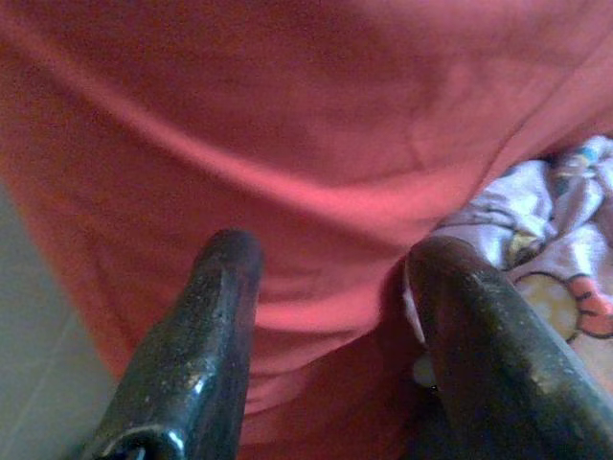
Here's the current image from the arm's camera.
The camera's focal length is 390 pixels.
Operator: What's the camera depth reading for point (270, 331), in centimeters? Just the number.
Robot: 24.7
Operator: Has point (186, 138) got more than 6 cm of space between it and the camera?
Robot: yes
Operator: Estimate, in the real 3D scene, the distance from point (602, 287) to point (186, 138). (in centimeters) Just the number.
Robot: 38.3
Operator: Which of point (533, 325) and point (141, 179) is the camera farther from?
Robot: point (141, 179)
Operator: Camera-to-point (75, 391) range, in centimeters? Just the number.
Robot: 43.8
